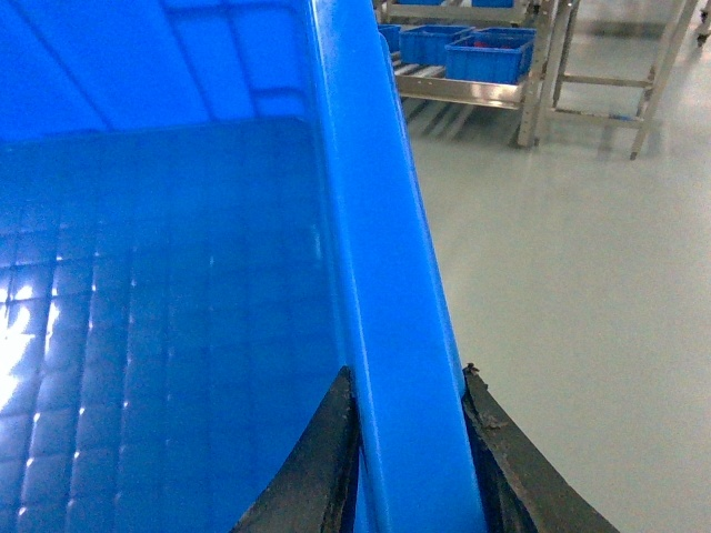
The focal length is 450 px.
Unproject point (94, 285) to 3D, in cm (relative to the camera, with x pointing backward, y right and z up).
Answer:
(-24.3, -14.6, -0.7)

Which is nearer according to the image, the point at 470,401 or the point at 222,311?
the point at 470,401

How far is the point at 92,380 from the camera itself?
22.4 cm

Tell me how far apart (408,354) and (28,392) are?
232 mm

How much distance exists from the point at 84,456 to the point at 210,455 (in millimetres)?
60

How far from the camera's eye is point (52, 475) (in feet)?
0.681

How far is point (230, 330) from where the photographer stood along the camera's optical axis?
0.763 feet

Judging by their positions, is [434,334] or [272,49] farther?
[272,49]

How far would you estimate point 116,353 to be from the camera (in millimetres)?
229

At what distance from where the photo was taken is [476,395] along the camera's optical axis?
78 mm

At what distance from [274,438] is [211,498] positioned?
0.123 ft

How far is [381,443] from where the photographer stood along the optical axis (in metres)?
0.070

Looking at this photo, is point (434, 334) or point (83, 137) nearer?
point (434, 334)

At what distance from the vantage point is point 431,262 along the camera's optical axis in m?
0.086

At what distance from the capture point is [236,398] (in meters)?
0.220

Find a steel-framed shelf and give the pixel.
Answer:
[472, 93]

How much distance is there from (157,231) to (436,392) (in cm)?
22.4

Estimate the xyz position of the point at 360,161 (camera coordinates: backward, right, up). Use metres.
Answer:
(-0.086, 0.000, 0.022)
